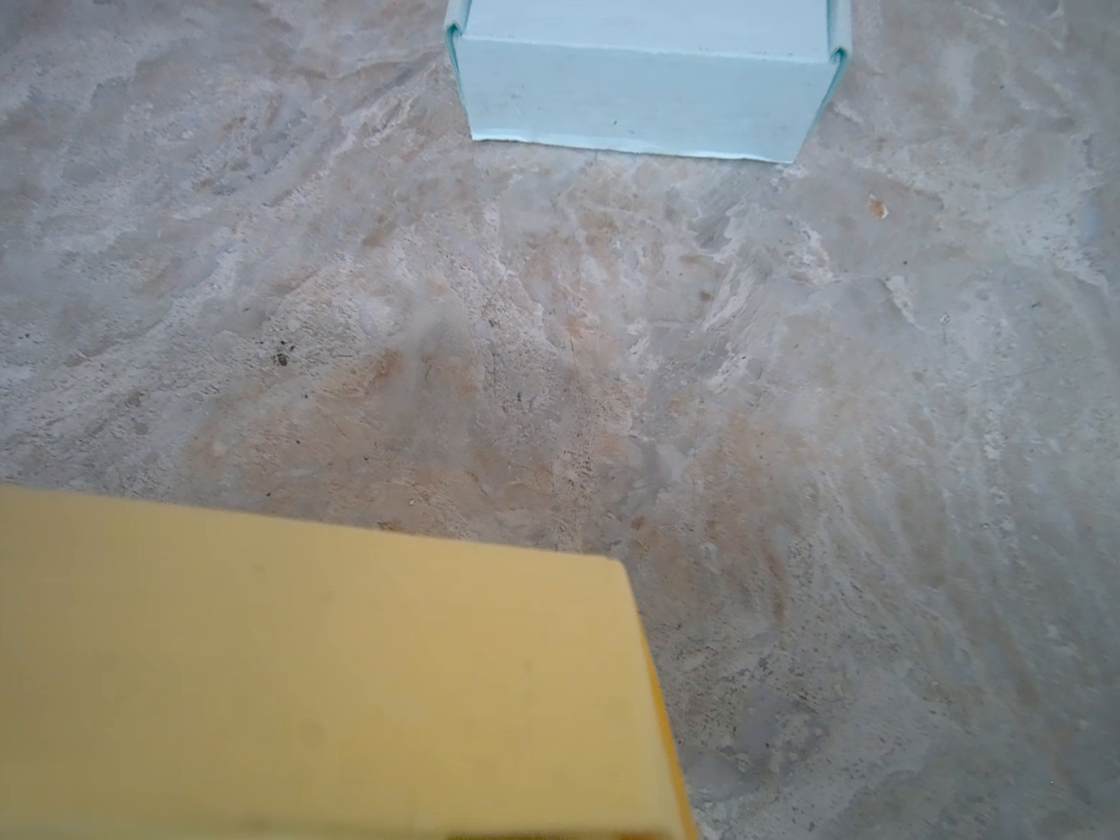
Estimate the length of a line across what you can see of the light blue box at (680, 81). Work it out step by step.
Actual size ≈ 15.3 cm
Edges: (458, 81), (838, 81)
Apparent size = 838 − 458 = 380 px
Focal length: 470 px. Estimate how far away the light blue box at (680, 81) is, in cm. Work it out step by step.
Depth = focal length × actual size ÷ apparent size = 470 × 15.3 ÷ 380 = 18.9 cm
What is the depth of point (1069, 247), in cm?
20.0
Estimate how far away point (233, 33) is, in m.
0.248
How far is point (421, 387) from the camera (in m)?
0.192
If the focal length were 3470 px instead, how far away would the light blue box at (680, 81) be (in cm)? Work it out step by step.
Depth = focal length × actual size ÷ apparent size = 3470 × 15.3 ÷ 380 = 139.7 cm
